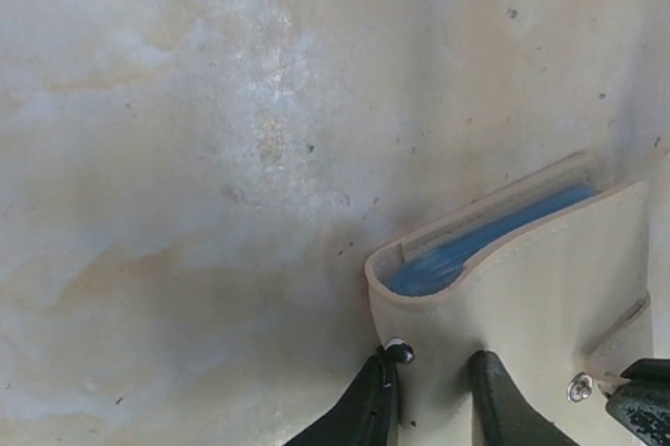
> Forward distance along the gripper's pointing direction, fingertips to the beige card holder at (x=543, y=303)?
It's 0.5 inches.
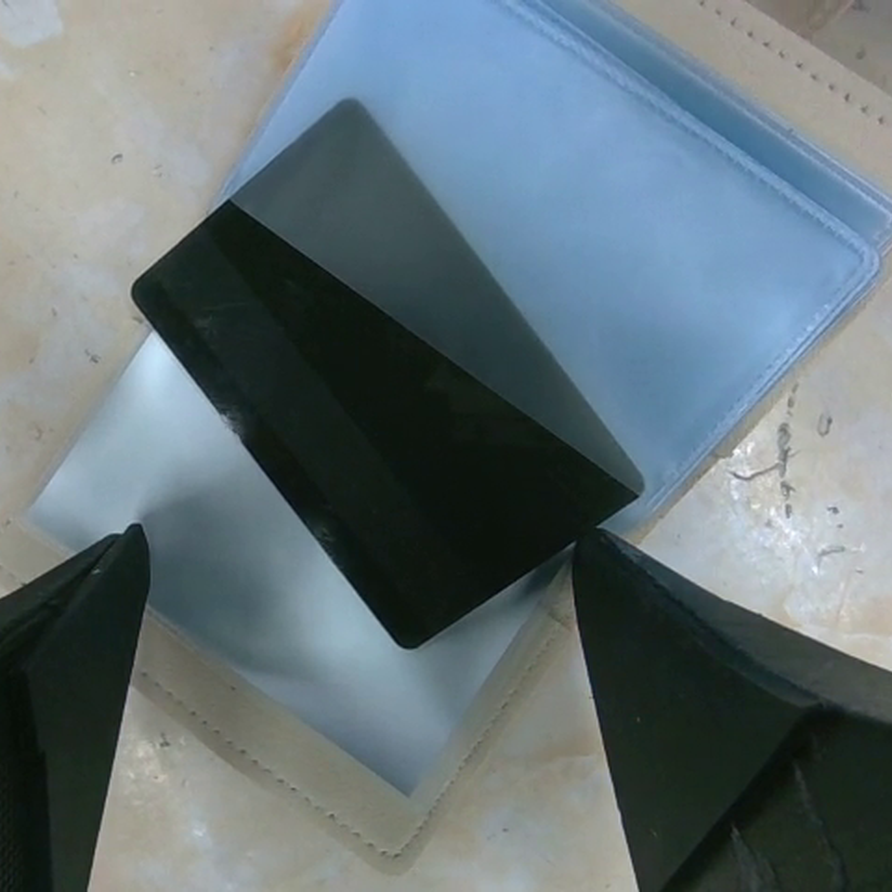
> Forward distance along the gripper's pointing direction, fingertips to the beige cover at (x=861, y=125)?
It's 2.3 inches.
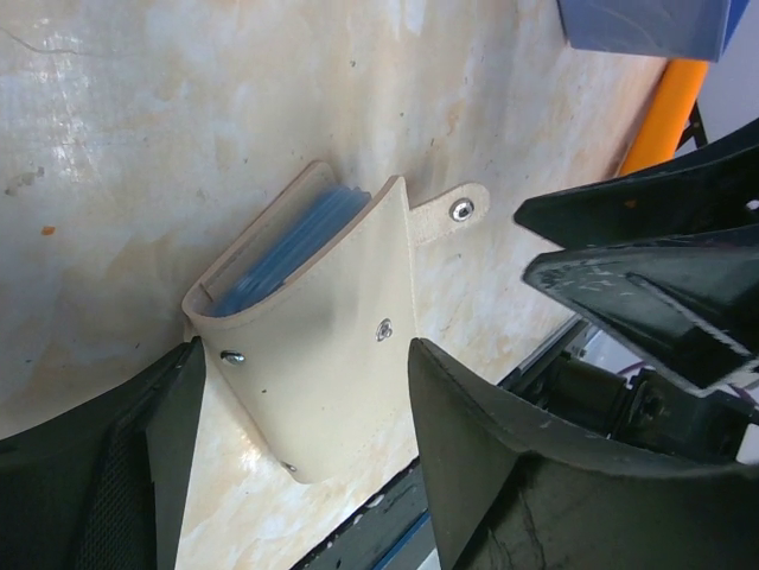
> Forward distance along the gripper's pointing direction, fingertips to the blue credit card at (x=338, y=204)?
It's 1.8 inches.
